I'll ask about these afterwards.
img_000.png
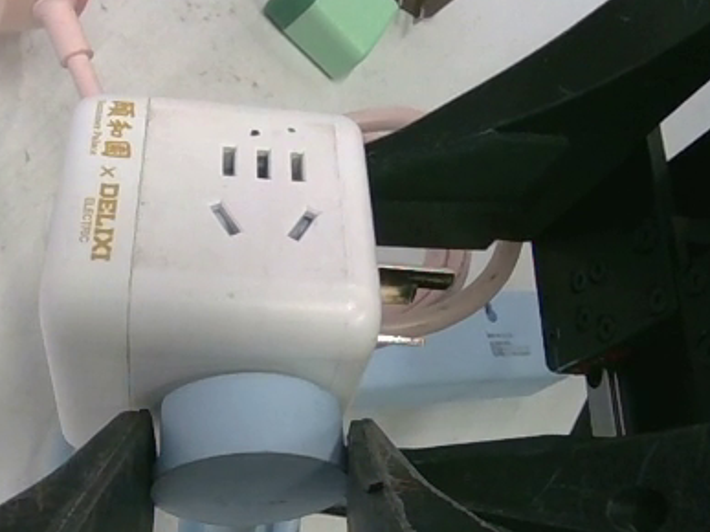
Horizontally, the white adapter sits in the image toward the left.
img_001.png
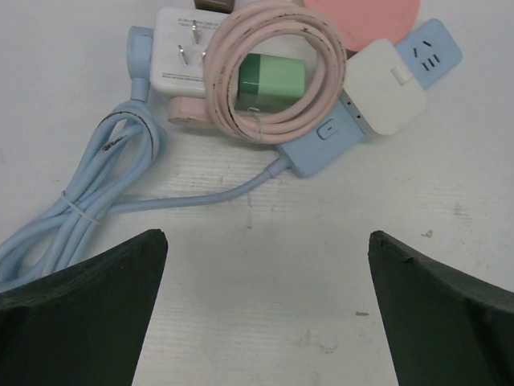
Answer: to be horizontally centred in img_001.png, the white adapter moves left.
